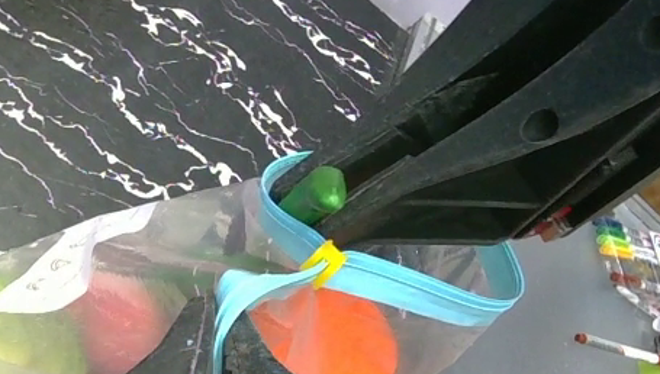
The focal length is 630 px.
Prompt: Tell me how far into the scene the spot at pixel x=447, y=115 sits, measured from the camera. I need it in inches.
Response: About 8.0 in

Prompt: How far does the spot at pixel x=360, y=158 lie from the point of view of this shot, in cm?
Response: About 19.9 cm

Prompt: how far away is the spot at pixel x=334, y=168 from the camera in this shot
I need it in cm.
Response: About 19.8 cm

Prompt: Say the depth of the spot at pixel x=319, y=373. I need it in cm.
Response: About 19.7 cm

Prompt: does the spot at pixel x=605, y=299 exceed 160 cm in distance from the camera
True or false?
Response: False

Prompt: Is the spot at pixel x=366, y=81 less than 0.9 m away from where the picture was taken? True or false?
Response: True

